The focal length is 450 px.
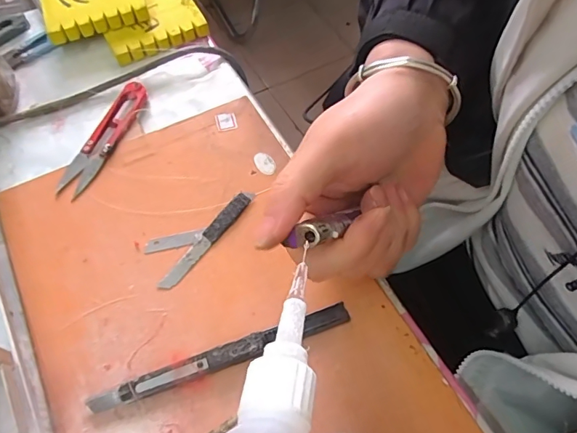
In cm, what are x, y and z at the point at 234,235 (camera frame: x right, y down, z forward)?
(-3.4, 1.2, 28.1)

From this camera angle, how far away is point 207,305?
0.854 feet

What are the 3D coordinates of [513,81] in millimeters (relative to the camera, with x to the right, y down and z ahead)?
(113, -68, 224)

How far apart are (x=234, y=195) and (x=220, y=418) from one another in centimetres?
13.5

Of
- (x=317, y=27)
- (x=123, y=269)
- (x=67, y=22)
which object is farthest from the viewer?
(x=317, y=27)

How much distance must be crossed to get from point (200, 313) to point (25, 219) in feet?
0.44

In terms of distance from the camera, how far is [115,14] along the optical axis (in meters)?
0.36

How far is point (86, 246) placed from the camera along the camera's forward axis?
27.9cm

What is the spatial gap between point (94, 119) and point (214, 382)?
0.710ft

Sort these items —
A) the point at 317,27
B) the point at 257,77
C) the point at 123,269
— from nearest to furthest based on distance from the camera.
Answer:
the point at 123,269 < the point at 257,77 < the point at 317,27

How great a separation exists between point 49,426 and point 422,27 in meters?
0.29

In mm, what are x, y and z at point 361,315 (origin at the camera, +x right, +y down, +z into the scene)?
(41, 56, 253)

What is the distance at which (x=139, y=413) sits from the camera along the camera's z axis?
9.05 inches

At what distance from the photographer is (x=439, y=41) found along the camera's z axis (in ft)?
0.79

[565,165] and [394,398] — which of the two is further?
[394,398]

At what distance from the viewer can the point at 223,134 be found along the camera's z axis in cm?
32.3

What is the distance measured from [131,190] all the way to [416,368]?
20.9 centimetres

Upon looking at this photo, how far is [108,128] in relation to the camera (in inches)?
12.75

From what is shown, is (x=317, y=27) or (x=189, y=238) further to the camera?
(x=317, y=27)

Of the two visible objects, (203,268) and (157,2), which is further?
(157,2)

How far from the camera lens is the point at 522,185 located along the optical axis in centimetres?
23.2

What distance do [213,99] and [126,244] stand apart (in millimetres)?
134

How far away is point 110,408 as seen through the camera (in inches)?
9.06
